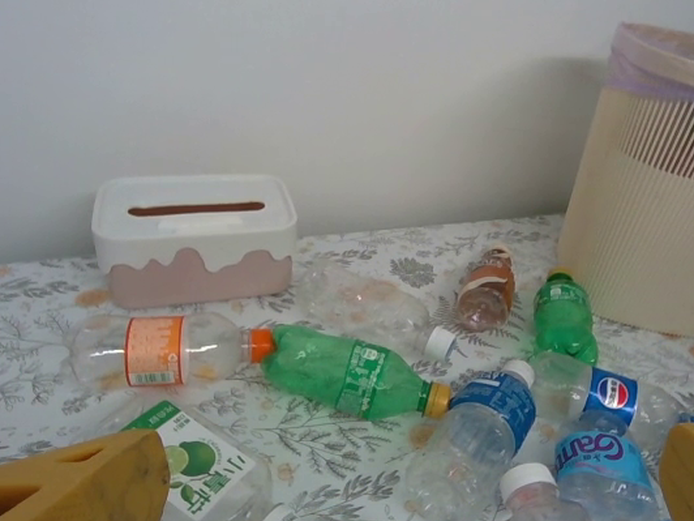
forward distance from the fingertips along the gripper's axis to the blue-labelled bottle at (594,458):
22 cm.
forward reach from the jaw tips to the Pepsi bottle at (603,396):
28 cm.
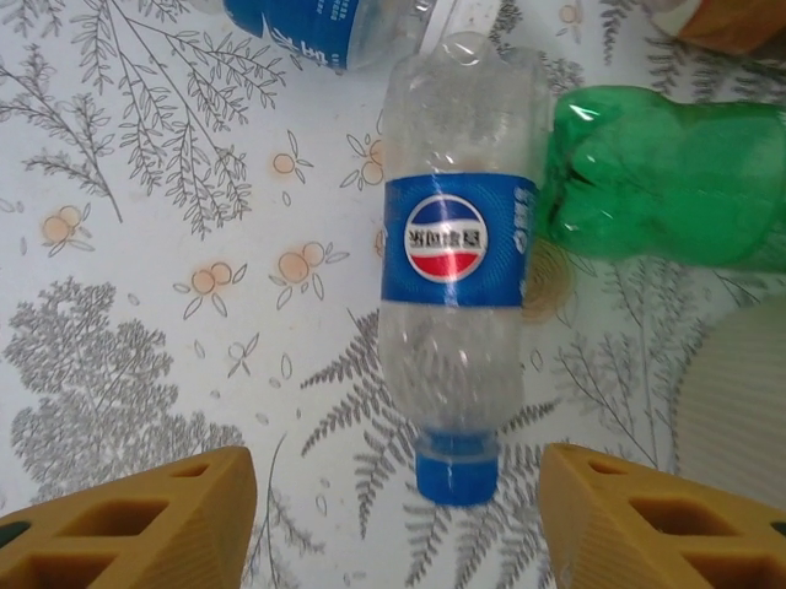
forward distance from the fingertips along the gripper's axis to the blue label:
7 cm.
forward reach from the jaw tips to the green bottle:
9 cm.
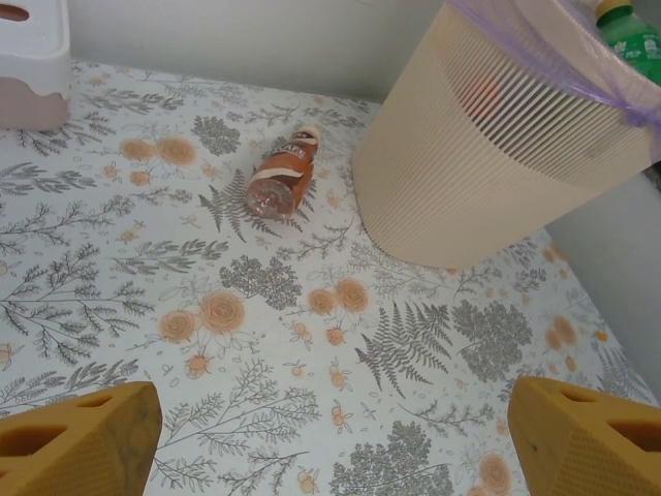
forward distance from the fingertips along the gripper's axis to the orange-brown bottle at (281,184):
33 cm.
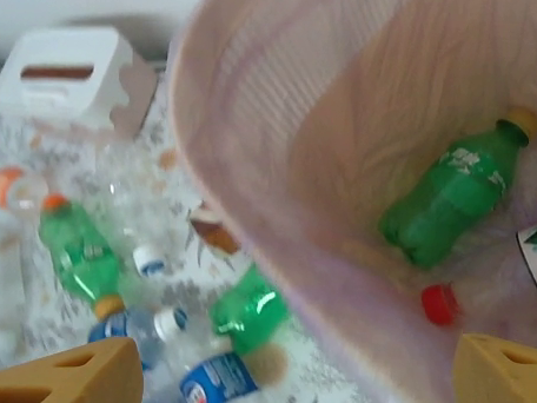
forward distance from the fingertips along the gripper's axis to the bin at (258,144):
15 cm.
